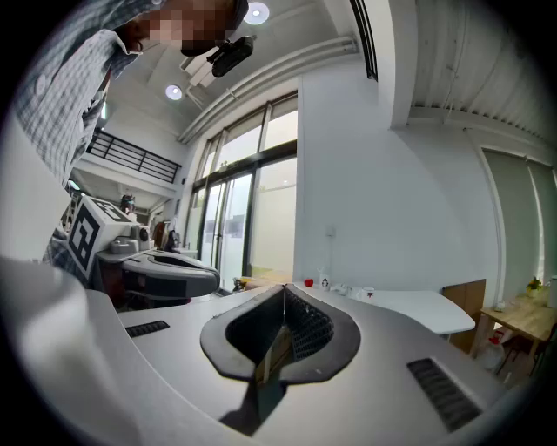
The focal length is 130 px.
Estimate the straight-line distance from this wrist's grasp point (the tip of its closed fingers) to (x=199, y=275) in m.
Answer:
0.073

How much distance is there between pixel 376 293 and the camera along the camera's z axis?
30.84 inches

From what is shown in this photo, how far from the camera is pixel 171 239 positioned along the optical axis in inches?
112.07

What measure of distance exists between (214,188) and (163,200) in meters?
3.353

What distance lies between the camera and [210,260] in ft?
8.348

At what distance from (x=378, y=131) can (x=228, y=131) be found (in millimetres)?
4181

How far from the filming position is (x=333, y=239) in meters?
1.204

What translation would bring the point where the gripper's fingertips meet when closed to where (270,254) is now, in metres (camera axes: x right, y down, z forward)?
(-0.177, 0.444, 1.799)

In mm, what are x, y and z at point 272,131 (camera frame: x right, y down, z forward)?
(-210, -1910, 2475)

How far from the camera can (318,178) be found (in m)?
1.398

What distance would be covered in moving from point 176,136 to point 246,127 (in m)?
3.434

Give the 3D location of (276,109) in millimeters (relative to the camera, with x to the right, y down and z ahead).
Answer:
(-159, -2766, 2683)

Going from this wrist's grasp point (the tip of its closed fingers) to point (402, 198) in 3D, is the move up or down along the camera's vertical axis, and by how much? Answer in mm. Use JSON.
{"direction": "up", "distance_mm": 260}

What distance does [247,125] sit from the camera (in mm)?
3065

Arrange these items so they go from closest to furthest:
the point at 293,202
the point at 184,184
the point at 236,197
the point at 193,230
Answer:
1. the point at 293,202
2. the point at 236,197
3. the point at 193,230
4. the point at 184,184

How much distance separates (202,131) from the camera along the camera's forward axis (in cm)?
380.0

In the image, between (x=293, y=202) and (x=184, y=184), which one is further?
(x=184, y=184)

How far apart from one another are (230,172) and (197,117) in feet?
9.691

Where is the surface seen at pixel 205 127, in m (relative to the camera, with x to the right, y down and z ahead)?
(-2.710, -3.299, 3.681)

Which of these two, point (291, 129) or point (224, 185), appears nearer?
point (291, 129)

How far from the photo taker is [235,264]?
220.2 centimetres

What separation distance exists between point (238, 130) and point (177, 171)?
3.153 meters

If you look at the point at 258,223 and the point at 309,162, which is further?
the point at 258,223

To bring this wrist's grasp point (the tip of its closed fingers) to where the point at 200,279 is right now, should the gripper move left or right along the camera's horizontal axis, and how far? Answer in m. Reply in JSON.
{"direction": "left", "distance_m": 0.071}

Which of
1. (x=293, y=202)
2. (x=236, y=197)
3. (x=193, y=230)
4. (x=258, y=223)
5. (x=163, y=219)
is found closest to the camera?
(x=293, y=202)

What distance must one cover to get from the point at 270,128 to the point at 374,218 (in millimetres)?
2748

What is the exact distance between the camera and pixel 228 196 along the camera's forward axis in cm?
269.4
